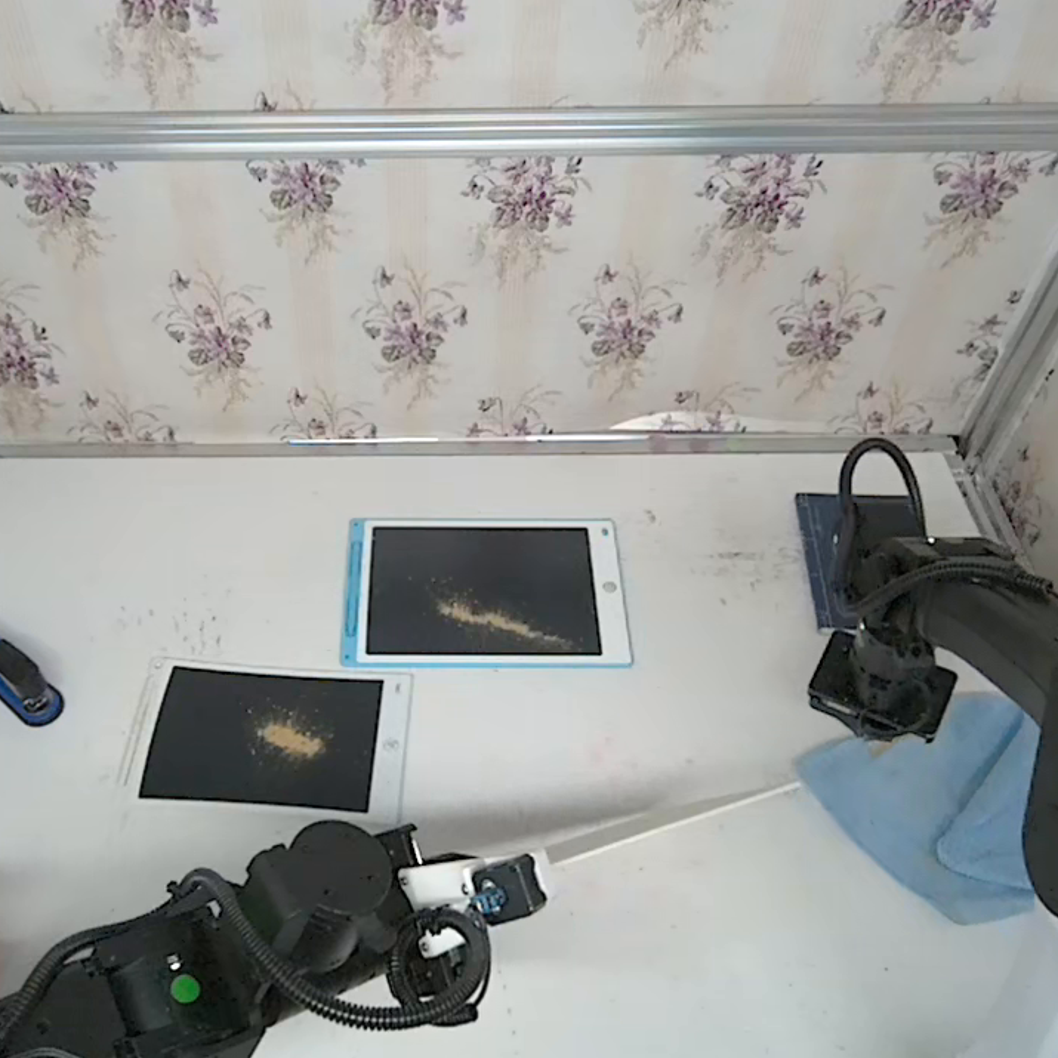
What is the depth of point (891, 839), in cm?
94.0
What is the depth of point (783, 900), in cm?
90.5
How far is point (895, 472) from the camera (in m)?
0.912
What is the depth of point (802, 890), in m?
0.916
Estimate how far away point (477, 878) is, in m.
0.610
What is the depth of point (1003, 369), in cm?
120.0
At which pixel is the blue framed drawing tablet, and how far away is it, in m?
(493, 592), 1.106 m
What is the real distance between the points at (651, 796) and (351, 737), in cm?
27.6
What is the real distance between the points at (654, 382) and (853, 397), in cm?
23.5
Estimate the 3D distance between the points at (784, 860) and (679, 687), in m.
0.186
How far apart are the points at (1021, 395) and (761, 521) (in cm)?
33.3
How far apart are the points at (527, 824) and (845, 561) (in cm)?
34.9
